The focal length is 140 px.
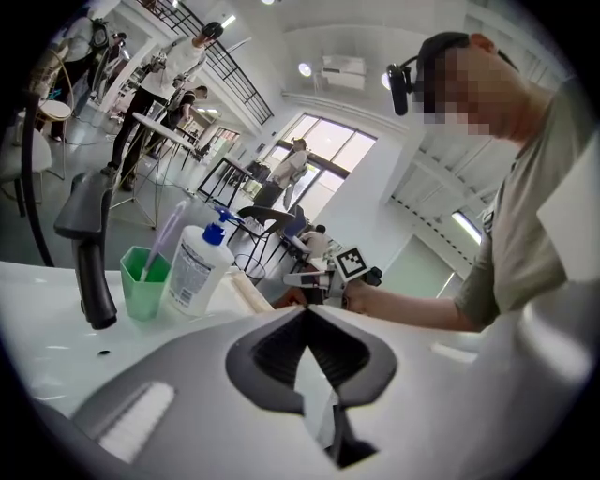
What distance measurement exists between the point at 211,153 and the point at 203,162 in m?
0.701

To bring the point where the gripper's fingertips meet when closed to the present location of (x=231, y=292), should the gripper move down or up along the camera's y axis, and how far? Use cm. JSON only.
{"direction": "down", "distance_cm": 8.0}

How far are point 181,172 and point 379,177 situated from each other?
455.4 cm

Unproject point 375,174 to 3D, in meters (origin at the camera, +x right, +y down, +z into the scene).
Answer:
(1.988, -1.772, 3.486)

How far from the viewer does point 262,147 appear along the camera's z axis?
4705 mm

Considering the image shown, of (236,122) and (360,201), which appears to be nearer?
(360,201)

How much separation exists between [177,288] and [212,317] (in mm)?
91

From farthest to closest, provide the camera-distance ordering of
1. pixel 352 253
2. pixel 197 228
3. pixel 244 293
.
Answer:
pixel 244 293 > pixel 352 253 > pixel 197 228

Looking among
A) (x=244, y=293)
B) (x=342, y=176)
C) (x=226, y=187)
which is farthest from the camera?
(x=342, y=176)

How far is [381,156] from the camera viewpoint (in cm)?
343.7

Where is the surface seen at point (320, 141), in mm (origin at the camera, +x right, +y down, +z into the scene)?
(581, -3401, 4345)

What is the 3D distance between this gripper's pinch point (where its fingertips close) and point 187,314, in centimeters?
23.6

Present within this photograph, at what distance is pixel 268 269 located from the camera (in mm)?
1844

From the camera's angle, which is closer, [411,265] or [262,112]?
[411,265]

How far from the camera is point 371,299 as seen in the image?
0.270m

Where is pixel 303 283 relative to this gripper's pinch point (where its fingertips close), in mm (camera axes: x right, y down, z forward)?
(-8, 46, 198)

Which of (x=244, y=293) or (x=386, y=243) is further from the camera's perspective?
(x=386, y=243)

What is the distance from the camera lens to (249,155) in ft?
15.052

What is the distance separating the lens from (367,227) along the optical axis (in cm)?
350.7

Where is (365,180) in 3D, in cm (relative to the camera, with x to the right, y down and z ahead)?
(170.3, -161.7, 358.2)

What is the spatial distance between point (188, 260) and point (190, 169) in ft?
12.108

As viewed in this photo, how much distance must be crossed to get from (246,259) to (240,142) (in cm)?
566.2

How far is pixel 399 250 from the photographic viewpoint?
321.8cm

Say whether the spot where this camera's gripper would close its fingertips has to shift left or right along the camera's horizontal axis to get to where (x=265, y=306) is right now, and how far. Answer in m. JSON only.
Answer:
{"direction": "left", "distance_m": 0.111}

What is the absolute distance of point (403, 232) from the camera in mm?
3217

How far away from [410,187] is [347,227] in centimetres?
178.5

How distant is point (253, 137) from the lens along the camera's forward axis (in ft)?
15.778
